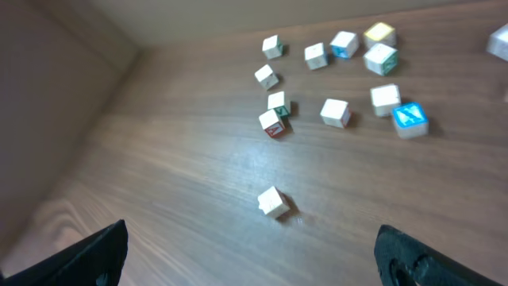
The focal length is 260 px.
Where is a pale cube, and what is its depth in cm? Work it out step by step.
Location: (316, 59)
Endpoints: (312, 45), (319, 68)
Size in the image = √((319 - 312)² + (68 - 45)²) = 24 px
True size ≈ 4.0 cm
Depth = focal length × true size / size in the image = 260 × 4.0 / 24 = 43.3 cm
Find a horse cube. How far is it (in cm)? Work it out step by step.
Location: (382, 56)
Endpoints: (371, 48), (392, 69)
Size in the image = √((392 - 371)² + (69 - 48)²) = 30 px
True size ≈ 4.5 cm
Depth = focal length × true size / size in the image = 260 × 4.5 / 30 = 39.0 cm
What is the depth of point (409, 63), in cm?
38.4
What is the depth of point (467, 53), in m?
0.348
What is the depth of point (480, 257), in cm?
25.1
